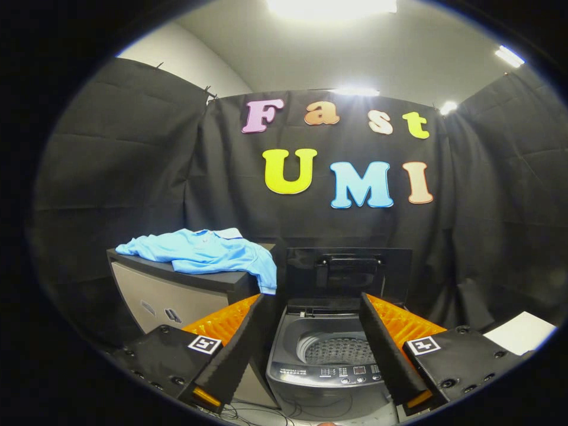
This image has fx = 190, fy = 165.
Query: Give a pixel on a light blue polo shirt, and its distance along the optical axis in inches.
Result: (204,252), 14.7 inches
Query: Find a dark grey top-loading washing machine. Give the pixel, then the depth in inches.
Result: (325,354), 14.6 inches
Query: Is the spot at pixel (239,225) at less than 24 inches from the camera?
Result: No.
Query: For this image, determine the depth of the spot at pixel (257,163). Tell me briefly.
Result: 45.5 inches from the camera.
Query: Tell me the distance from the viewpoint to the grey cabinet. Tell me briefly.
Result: 12.6 inches or so.
